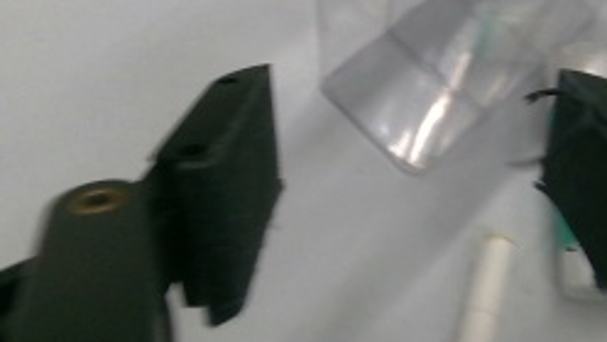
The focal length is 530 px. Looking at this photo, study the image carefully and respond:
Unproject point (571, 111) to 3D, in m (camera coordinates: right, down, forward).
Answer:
(0.050, -0.011, 0.093)

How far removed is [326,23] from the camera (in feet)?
0.606

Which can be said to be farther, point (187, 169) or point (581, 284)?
point (581, 284)

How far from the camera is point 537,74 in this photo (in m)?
0.214

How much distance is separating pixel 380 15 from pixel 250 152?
0.078 metres

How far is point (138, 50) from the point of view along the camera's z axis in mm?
231

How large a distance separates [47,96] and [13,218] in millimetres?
51

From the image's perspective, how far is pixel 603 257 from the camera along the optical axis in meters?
0.086

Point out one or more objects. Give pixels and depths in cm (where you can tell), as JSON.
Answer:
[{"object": "clear divided box", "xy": [446, 1]}, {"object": "thin white rod", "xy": [476, 335], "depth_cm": 16.5}]

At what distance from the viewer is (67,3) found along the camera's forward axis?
243mm

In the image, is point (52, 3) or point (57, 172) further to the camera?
point (52, 3)

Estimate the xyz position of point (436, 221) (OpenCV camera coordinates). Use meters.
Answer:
(0.050, 0.019, 0.192)

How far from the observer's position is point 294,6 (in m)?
0.238

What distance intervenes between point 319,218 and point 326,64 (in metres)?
0.062

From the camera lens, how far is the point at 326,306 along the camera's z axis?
0.182 m

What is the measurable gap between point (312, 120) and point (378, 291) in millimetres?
72

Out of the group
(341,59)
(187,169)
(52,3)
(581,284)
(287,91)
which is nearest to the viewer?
(187,169)

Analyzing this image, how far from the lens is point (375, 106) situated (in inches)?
8.03
